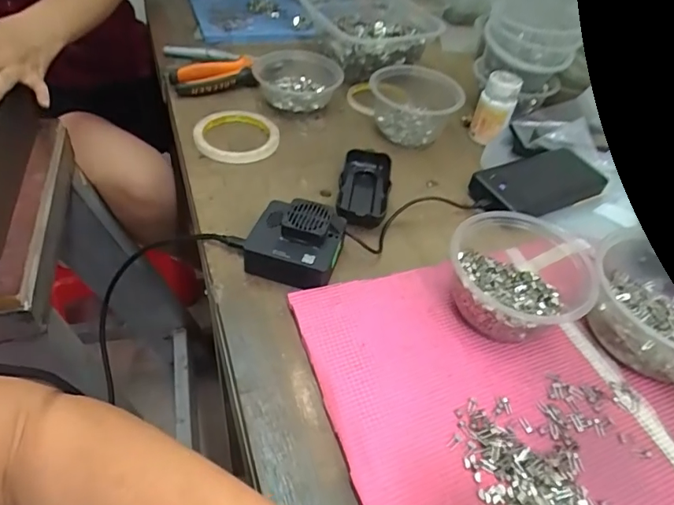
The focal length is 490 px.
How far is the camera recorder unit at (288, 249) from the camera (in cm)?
44.1
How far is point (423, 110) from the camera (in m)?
0.593
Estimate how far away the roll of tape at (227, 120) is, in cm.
57.9
